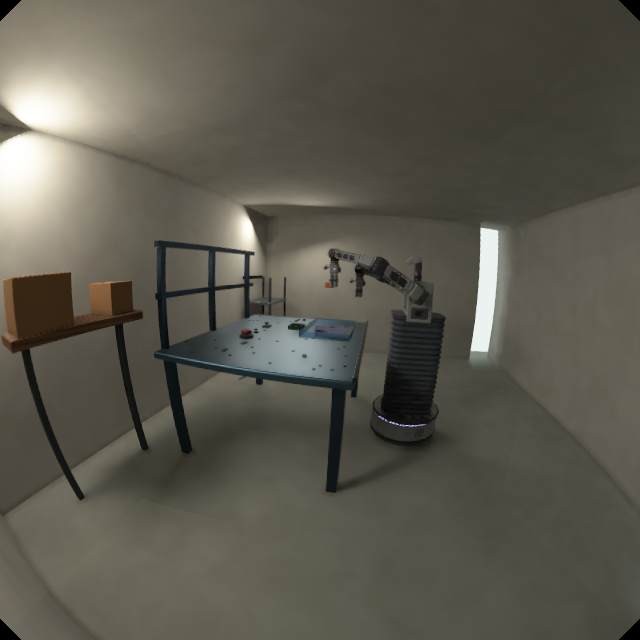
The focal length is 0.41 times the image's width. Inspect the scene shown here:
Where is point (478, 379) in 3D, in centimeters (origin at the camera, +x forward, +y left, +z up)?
(325.0, -227.2, -85.3)

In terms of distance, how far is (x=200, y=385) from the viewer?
2.901 metres

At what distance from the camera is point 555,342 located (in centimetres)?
220.2

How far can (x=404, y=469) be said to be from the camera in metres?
1.650

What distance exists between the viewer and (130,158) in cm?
150.4

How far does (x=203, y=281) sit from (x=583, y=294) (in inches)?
165.87

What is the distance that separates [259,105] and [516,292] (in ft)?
13.267

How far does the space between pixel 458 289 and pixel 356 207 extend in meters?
2.152

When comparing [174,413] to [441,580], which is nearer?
[441,580]

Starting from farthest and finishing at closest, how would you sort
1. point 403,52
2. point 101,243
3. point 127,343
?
1. point 127,343
2. point 101,243
3. point 403,52

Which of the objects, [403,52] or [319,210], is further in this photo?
[319,210]

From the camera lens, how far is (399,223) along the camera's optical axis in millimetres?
4023

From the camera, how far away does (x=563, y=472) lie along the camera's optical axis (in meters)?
1.204

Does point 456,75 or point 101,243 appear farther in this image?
point 101,243

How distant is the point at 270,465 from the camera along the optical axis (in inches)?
66.49

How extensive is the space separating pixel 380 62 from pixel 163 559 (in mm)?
2580

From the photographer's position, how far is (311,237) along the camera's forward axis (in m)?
4.373

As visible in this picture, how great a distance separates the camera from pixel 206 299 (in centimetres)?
296.5

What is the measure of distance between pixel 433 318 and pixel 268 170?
6.561 ft

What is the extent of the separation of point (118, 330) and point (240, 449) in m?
1.266

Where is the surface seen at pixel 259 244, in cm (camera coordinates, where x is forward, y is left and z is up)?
(426.0, 102.3, 127.6)

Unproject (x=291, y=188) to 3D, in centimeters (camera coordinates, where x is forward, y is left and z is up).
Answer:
(283.7, 33.6, 155.0)

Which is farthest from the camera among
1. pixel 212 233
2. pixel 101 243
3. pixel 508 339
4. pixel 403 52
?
pixel 508 339
